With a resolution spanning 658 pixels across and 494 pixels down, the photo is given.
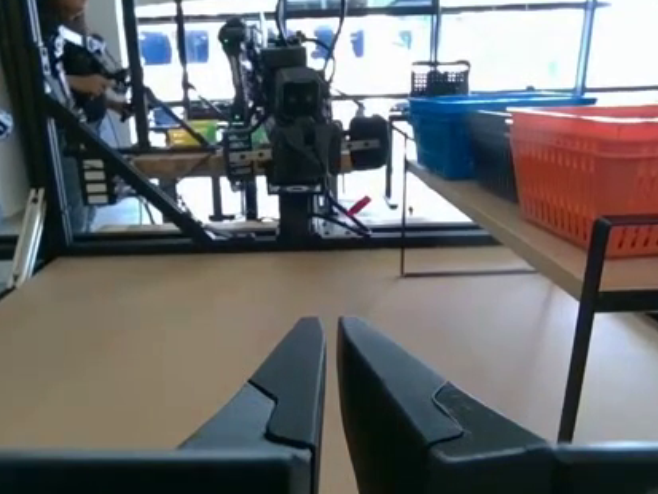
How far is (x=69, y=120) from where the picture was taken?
2.431 ft

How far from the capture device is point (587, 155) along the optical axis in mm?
266

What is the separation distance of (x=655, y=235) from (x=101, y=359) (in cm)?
44.7

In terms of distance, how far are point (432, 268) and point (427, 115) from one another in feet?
0.861

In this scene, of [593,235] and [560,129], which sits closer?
[593,235]

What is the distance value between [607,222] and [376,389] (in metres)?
0.203

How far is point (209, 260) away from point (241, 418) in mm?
710

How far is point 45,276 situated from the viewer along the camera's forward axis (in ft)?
2.278

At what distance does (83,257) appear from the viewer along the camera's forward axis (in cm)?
77.0

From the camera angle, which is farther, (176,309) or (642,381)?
(176,309)

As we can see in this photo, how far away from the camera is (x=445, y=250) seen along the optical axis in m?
0.786

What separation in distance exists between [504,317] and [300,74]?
345 millimetres

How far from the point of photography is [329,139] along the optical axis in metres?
0.571

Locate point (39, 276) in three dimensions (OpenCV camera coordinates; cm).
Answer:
(-40.5, 4.1, 69.4)

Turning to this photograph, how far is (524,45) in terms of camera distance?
12.851 ft

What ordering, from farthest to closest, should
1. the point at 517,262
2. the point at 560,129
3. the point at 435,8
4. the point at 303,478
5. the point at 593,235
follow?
the point at 435,8 > the point at 517,262 > the point at 560,129 > the point at 593,235 > the point at 303,478

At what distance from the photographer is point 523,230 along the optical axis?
0.341 metres

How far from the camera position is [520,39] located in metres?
3.903

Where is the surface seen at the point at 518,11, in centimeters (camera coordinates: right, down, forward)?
(135.7, -168.9, 385.7)

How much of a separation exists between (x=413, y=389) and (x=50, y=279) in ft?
2.373

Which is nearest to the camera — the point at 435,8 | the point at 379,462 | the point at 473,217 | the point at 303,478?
the point at 303,478

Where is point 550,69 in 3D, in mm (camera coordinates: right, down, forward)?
(1629, -1311, 3972)
